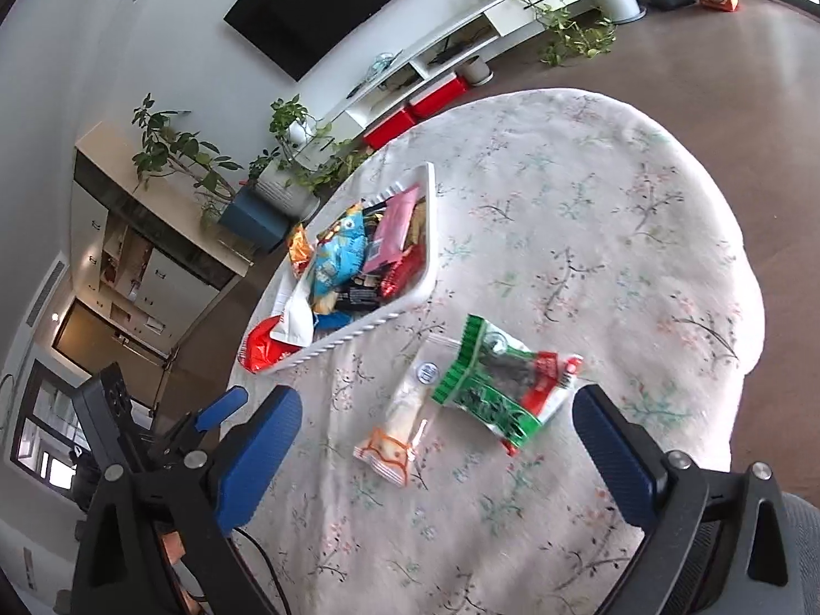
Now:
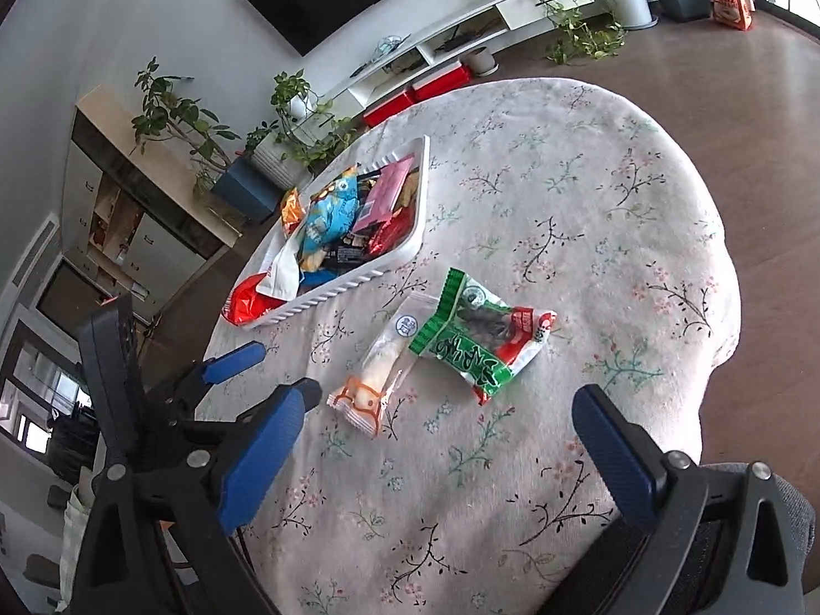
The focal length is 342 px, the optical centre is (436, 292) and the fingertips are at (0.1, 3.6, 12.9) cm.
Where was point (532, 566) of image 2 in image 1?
[567, 609]
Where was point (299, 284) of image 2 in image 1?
[313, 328]
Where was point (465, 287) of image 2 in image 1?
[484, 334]
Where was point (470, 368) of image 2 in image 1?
[496, 420]
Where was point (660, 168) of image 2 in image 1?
[676, 184]
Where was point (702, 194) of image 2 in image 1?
[721, 210]
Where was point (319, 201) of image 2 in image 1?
[326, 242]
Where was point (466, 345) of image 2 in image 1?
[490, 396]
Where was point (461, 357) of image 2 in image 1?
[487, 408]
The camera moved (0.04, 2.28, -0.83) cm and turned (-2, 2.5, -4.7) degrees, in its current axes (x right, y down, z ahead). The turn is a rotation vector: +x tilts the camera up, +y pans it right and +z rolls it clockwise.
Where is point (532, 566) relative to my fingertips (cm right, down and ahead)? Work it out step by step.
Same point in image 1: (567, 609)
Lens distortion: too large to triangulate
Estimated depth ≈ 11.1 cm
Right of the camera ≈ 4.3 cm
Down from the camera ≈ 12.2 cm
From the fingertips = (right, down, depth) − fingertips = (4.3, 12.2, 11.1) − (0.1, 3.6, 12.9) = (4.2, 8.6, -1.8) cm
Would closing now pinch that exact spot? no
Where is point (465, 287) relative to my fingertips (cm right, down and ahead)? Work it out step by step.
Same point in image 1: (484, 334)
Lens distortion: small
Without the rotation = (484, 334) rotated by (2, -2.5, 4.7) degrees = (466, 325)
Disparity in y = 325 − 287 = 38 px
Pixels from centre = 325 − 292 = 33 px
Depth = (focal length × move down − pixels from centre × move ahead) ÷ disparity = (342 × 2.28 − 33 × (-0.83)) ÷ 38 = (779.76 − (-27.39)) ÷ 38 = 807.15 ÷ 38 = 21.2 cm
Right of the camera = (x − centre x) × depth ÷ focal length = (465 − 436) × 21.2 ÷ 342 = 1.8 cm
Down from the camera = (y − centre y) × depth ÷ focal length = (287 − 292) × 21.2 ÷ 342 = -0.3 cm
From the fingertips = (right, down, depth) − fingertips = (1.8, -0.3, 21.2) − (0.1, 3.6, 12.9) = (1.7, -3.9, 8.3) cm
Would closing now pinch that exact spot? no
